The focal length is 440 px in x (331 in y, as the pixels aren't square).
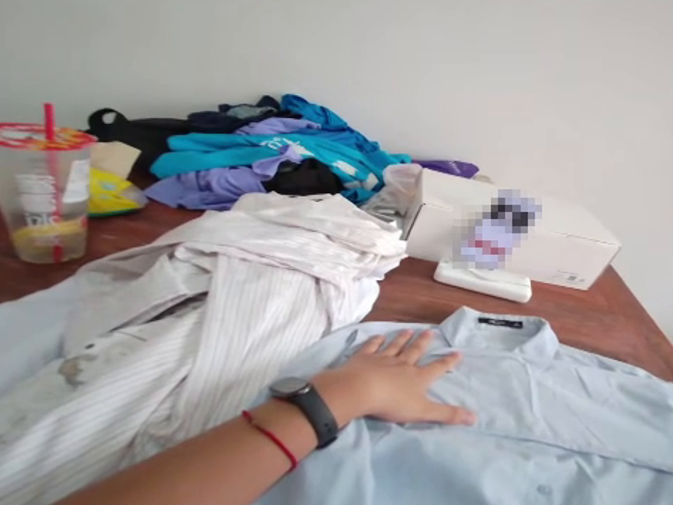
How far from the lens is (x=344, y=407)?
333 mm

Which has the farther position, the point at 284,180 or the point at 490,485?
the point at 284,180

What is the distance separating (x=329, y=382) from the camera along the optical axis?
1.117ft

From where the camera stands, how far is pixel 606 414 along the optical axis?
427mm

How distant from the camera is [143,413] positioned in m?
0.350

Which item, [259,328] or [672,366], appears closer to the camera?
[259,328]

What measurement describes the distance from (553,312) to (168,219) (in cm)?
59.4

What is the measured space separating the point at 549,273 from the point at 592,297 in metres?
0.101

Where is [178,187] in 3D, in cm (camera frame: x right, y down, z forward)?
(-22.7, -13.3, 75.6)

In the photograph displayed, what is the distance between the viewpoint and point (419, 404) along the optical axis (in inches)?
15.17

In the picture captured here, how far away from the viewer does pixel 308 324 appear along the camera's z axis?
0.458 meters

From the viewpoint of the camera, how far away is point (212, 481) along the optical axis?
29.6 centimetres

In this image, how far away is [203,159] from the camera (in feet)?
2.539

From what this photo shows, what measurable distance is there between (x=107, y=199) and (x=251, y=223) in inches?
10.43

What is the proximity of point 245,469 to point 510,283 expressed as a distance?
18.02 inches

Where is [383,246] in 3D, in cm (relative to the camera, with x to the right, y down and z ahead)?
(5.9, -1.0, 54.4)

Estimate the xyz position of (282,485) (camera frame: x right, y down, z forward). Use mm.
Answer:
(-32, 210, 332)

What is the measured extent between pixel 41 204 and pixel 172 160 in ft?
0.905

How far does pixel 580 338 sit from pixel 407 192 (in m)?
0.438

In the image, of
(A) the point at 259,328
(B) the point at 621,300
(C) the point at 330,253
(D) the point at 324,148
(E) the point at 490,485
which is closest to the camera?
(E) the point at 490,485

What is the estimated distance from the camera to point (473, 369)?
0.470 m

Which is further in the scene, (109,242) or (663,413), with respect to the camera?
(109,242)

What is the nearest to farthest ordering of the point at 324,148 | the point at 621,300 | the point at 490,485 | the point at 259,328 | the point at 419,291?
the point at 490,485 < the point at 259,328 < the point at 419,291 < the point at 621,300 < the point at 324,148
